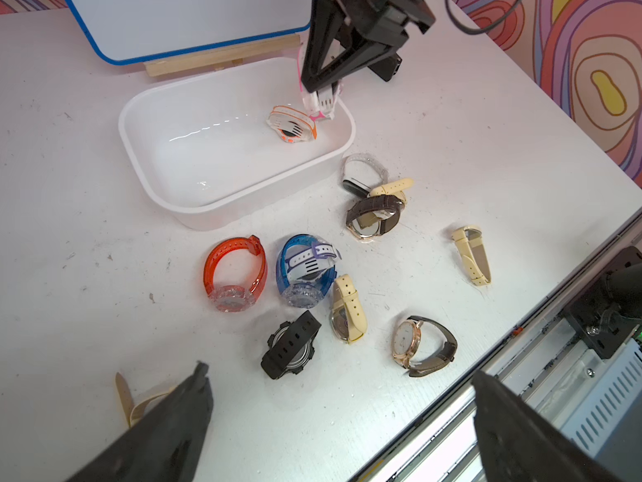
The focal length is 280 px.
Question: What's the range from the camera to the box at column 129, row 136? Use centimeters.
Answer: Approximately 29.9 centimeters

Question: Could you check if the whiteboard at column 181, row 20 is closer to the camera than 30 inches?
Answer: Yes

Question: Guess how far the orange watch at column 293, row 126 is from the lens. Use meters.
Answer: Approximately 0.391 meters

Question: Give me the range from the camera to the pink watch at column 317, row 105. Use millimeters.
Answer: Approximately 251 millimeters

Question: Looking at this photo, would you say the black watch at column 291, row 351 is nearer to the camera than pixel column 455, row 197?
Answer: Yes

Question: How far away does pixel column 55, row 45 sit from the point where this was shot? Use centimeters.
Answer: Approximately 40.7 centimeters

